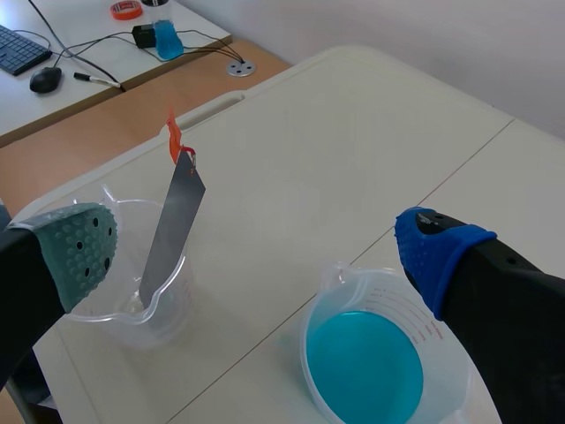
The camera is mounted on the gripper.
From where this photo was taken, how far away is the point at (475, 185)? Answer in centimetres.
35.7 cm.
How far does the camera sit from the point at (138, 43)? Answer in centimetres.
91.4 cm.
Need depth of the keyboard at (15, 44) from the camera. Answer in centimetres.
92.4 cm.
camera to the mouse at (42, 79) distance pls
Answer in centimetres.
81.5 cm.
